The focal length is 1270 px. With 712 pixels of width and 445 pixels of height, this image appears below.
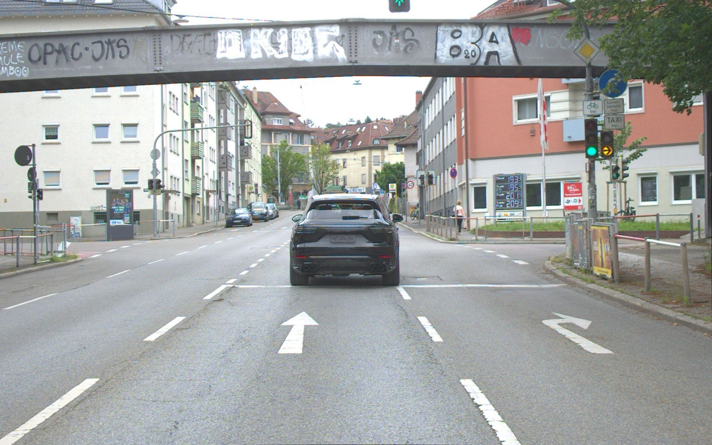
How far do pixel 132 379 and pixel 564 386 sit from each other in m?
3.69

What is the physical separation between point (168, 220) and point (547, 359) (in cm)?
5736

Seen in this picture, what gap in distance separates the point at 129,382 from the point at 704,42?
45.6ft

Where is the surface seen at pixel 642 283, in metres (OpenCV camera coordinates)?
(4.84, 1.09, 21.29)

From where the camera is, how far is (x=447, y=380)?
10.9 metres

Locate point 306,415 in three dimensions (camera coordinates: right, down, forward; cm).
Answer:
(-34, 141, 911)

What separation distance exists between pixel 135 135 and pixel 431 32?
43.1m

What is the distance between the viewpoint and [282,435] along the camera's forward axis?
8.47 metres

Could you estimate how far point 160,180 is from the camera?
240ft

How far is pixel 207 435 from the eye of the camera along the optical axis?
27.7 feet

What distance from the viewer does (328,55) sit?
32.5 metres

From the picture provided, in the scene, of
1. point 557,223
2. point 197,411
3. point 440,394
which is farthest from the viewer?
point 557,223

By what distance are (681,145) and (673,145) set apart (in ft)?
1.40

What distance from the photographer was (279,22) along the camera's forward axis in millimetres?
32429

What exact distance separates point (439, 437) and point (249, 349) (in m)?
5.08

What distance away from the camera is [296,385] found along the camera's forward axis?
34.8 ft

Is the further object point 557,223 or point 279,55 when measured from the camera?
point 557,223

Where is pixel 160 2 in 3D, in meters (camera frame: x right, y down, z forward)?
(-11.11, -12.33, 72.98)

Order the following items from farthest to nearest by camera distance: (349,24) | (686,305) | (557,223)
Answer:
(557,223) > (349,24) > (686,305)

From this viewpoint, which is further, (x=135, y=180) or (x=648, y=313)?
(x=135, y=180)

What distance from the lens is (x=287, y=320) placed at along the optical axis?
16.4 metres

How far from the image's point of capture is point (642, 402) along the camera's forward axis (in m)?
9.86

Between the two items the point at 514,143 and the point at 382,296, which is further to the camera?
the point at 514,143
